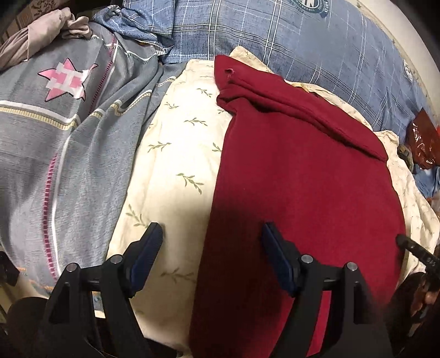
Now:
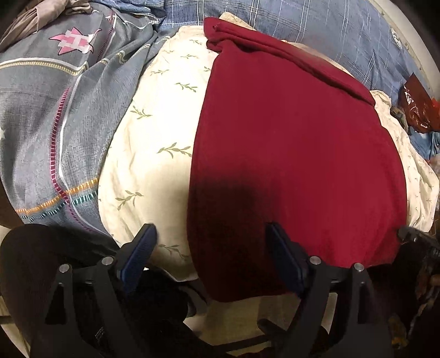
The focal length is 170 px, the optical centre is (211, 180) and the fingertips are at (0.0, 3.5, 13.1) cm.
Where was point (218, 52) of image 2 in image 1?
[231, 114]
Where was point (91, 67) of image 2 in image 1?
[82, 122]
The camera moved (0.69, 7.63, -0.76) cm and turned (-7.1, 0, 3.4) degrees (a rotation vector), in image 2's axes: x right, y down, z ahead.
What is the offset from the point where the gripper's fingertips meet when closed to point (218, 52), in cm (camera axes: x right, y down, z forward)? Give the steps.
Same point in image 1: (231, 114)
Lens distortion: too large to triangulate
Depth by eye ≈ 19.7 cm
Right of the camera ≈ 1.0 cm
Down from the camera ≈ -18.7 cm
From the fingertips = (right, down, depth) - fingertips = (1.0, -18.7, 19.7) - (0.0, 3.5, 13.1) = (1.0, -22.2, 6.6) cm
Between the fingers? no
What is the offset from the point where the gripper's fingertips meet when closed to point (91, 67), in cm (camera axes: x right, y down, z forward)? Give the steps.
Same point in image 1: (82, 122)
Lens distortion: too large to triangulate
Depth by eye ≈ 14.4 cm
Right of the camera ≈ -15.9 cm
Down from the camera ≈ -15.0 cm
From the fingertips = (right, down, depth) - fingertips = (-15.9, -15.0, 14.4) - (0.0, 3.5, 13.1) = (-15.9, -18.5, 1.3) cm
Between the fingers? no
